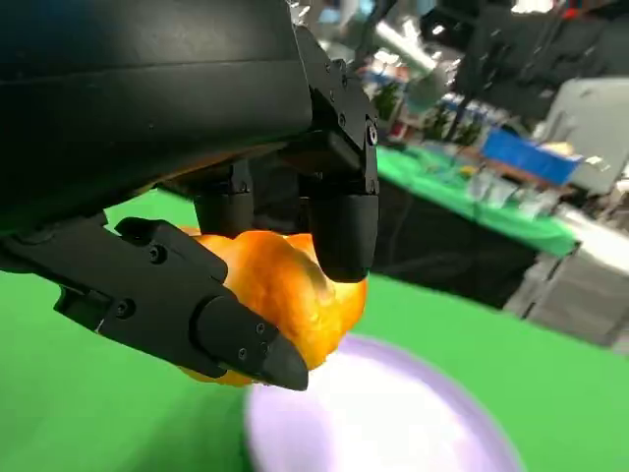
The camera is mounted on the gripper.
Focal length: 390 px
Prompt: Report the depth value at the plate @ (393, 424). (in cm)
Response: 29.8 cm

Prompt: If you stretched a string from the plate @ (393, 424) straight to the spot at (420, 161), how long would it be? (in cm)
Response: 98.9 cm

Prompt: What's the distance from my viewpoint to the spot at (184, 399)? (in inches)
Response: 10.2 in

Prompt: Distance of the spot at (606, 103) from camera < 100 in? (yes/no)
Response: Yes

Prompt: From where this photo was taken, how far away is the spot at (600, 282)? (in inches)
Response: 42.7 in

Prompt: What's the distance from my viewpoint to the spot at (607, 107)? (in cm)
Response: 123.8 cm

